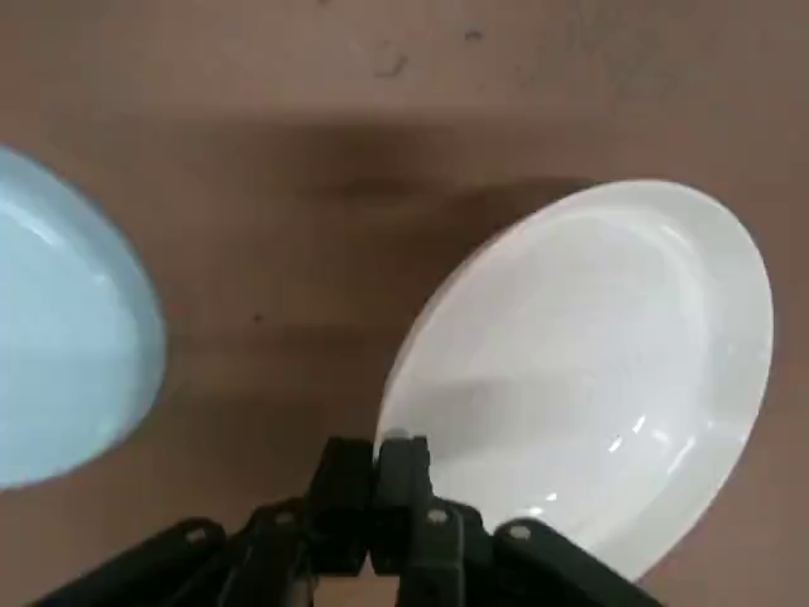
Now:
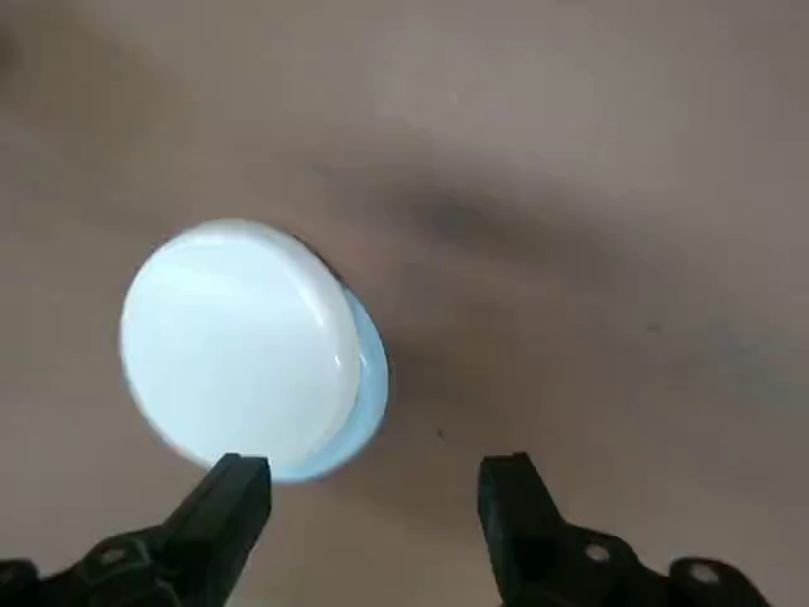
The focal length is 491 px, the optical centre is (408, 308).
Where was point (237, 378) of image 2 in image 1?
out of view
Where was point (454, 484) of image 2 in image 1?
[307, 382]
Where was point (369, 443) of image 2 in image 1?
[165, 371]
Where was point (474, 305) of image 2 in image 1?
[200, 93]
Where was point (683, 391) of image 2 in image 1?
[549, 121]
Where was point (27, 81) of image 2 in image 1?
out of view
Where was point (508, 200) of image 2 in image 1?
out of view
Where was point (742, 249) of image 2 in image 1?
out of view
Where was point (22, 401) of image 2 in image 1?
out of view
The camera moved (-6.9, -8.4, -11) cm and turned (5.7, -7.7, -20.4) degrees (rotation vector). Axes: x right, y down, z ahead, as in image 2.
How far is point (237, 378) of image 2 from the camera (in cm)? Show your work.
In image 1: out of view, so can't triangulate
Depth by eye ≈ 33.6 cm
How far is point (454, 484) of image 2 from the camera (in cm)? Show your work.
In image 1: (307, 382)
Lens distortion: small
Corrected for the turn = (307, 382) rotated by (-5.7, 7.7, 20.4) degrees = (344, 401)
Parallax in x = 344 - 454 = -110 px
Pixels from centre = 344 - 408 = -64 px
Depth = (focal length · move right - pixels from centre · move ahead) / parallax = (491 · (-6.9) - (-64) · (-11)) / (-110) = (-3387.9 - 704) / (-110) = -4091.9 / (-110) = 37.2 cm
